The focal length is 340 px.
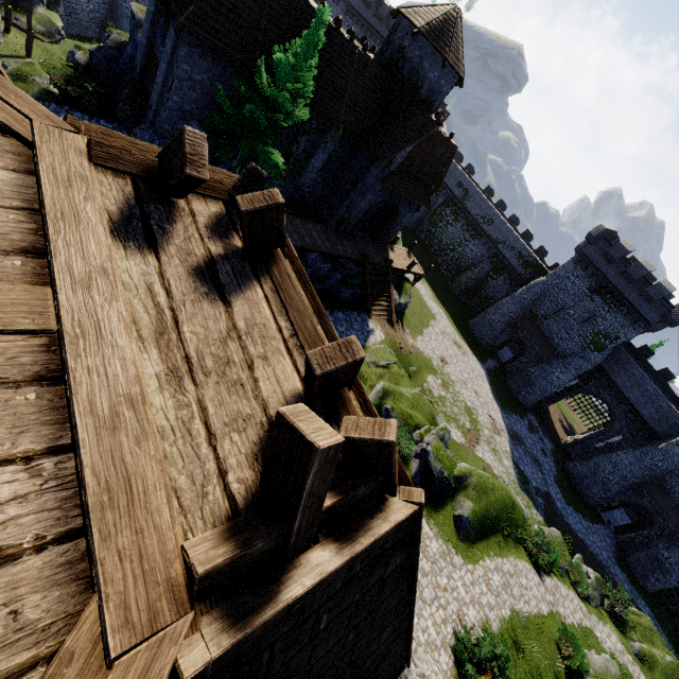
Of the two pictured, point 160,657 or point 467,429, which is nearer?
point 160,657

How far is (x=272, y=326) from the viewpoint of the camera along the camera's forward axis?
2.27 meters

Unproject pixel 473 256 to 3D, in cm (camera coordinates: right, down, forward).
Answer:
(1859, -1154, 4703)

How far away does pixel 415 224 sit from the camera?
52.3 m

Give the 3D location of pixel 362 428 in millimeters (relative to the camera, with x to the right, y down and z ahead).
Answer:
(121, 471, 1806)

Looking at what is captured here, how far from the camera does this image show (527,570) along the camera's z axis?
18531 millimetres

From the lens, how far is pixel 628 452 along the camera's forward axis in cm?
3425

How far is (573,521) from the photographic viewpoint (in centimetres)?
3114

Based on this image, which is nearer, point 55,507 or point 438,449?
point 55,507

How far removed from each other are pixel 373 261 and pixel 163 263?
2525 cm

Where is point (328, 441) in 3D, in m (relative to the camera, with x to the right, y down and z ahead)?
(-0.04, 0.41, 1.34)

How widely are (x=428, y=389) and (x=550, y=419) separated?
25662mm

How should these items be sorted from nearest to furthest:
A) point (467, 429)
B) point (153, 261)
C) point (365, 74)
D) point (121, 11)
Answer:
point (153, 261)
point (365, 74)
point (467, 429)
point (121, 11)

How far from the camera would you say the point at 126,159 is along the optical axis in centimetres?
223

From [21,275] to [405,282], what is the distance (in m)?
29.6

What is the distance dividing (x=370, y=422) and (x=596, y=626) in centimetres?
2944

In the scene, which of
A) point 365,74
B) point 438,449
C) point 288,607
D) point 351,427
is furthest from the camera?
point 365,74

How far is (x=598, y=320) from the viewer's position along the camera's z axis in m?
35.2

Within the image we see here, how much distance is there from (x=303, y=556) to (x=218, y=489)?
1.61ft

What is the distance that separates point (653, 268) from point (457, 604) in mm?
35128

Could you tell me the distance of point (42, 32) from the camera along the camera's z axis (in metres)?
25.7

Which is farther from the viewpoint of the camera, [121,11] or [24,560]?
[121,11]

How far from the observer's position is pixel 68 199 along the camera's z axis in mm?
1812
